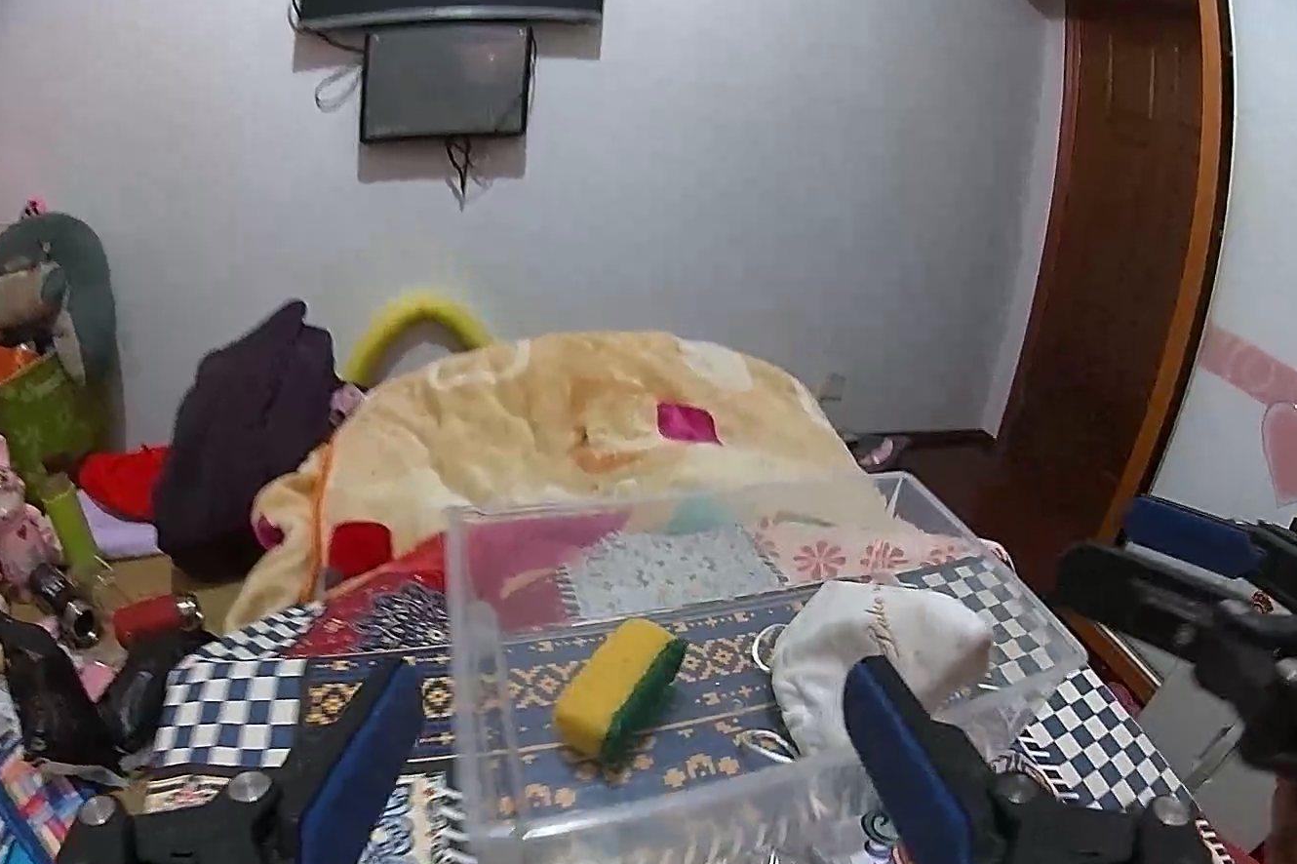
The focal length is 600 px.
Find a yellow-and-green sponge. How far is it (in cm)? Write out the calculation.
Position in the image: (618, 691)
Edge pixels: (574, 755), (664, 628)
Apparent span = √((664 - 574)² + (755 - 628)²) = 156 px
Physical span ≈ 6.6 cm
Depth = focal length × physical span / apparent span = 600 × 6.6 / 156 = 25.4 cm
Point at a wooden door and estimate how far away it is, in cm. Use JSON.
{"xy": [1112, 215], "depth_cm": 139.5}
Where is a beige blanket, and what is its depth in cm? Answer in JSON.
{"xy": [594, 429], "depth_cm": 75.8}
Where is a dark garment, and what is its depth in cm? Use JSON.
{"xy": [243, 449], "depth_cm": 65.6}
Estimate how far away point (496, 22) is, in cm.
103.1
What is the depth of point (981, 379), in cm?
210.0
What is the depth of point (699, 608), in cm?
33.0
